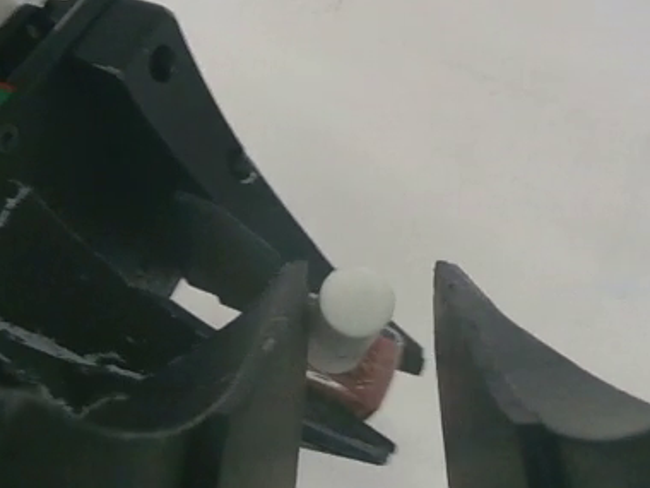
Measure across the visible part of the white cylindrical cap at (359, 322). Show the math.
Physical span ≈ 1.4 cm
Endpoints: (318, 315), (383, 327)
Apparent span = √((383 − 318)² + (327 − 315)²) = 66 px
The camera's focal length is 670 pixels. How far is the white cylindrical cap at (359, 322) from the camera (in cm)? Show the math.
Depth = focal length × physical span / apparent span = 670 × 1.4 / 66 = 14.2 cm
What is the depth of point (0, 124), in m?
0.118
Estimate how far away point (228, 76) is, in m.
0.610
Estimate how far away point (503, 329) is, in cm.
10.3
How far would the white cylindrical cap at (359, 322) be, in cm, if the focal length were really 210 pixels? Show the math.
Depth = focal length × physical span / apparent span = 210 × 1.4 / 66 = 4.5 cm
